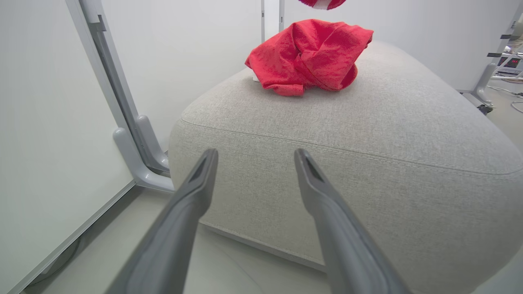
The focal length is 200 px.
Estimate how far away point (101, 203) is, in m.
0.502
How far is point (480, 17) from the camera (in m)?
0.940
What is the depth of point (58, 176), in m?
0.401
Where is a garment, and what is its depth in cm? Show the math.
Position in the image: (304, 59)
Opposite edges: (246, 64), (363, 50)
Span in pixels = sqrt((363 - 246)**2 + (64 - 50)**2) = 118 px
Physical span ~ 20.3 cm
Distance = focal length * physical span / span in pixels = 200 * 20.3 / 118 = 34.4 cm
